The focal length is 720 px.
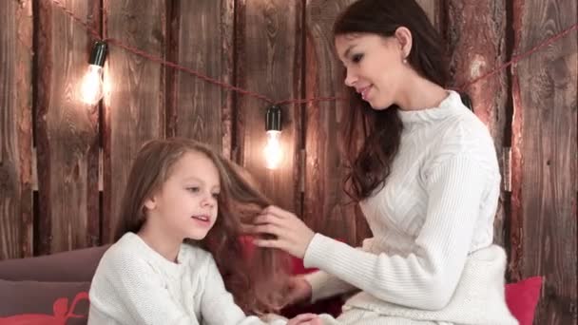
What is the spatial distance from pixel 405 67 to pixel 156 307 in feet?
3.09

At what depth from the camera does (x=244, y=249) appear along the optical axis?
6.91ft

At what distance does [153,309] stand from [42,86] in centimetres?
125

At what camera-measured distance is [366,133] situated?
7.31ft

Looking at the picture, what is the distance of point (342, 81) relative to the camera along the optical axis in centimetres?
285

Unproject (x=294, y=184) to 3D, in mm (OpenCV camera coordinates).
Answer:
(21, 90, 2900)

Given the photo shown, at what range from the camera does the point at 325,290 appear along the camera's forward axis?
2.22m

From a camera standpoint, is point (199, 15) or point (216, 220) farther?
point (199, 15)

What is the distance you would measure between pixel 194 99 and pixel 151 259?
107 cm

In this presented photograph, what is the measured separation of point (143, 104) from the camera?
278 cm

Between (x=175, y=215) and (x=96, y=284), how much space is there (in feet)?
0.88

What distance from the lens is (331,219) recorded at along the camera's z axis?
9.40 ft

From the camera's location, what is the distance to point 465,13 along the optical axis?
2730mm

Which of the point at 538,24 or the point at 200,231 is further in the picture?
the point at 538,24

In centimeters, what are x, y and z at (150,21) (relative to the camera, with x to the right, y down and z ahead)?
(-53, -55, 277)

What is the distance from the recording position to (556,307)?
8.86 feet

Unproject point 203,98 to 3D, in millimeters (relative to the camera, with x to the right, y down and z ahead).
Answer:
(-335, -253, 2822)

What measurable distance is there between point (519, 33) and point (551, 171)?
53 centimetres

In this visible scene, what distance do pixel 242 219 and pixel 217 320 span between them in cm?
29

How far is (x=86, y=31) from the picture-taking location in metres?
2.70
